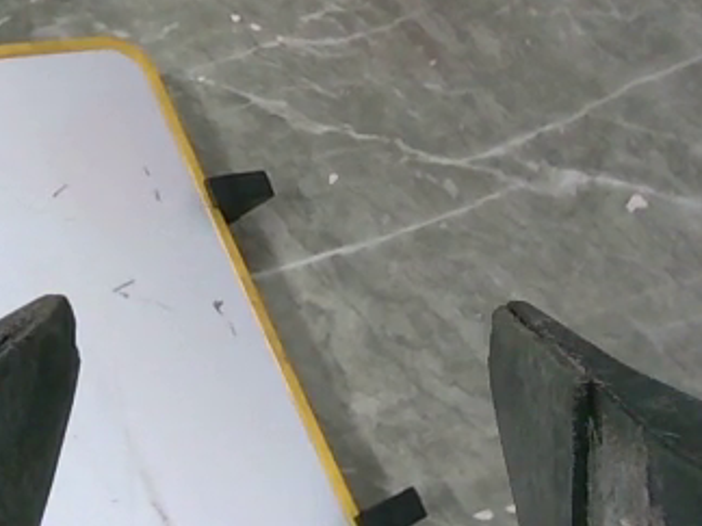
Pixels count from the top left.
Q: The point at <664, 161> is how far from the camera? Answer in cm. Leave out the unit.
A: 40.4
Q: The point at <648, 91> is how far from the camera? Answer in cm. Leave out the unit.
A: 41.0
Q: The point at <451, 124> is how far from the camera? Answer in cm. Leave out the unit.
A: 40.1
